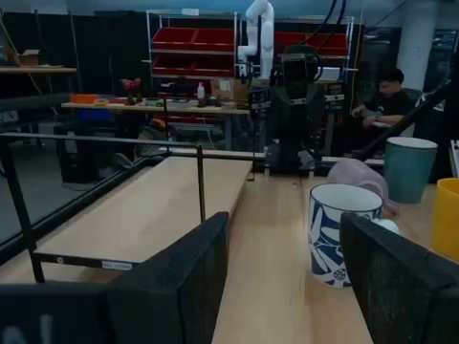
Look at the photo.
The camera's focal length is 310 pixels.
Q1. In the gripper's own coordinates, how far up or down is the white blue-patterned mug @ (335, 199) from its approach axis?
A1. It's 9.4 centimeters down.

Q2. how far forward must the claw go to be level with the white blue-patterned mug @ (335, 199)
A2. Estimated 23.3 centimeters.

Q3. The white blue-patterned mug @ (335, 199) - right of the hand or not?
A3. Yep

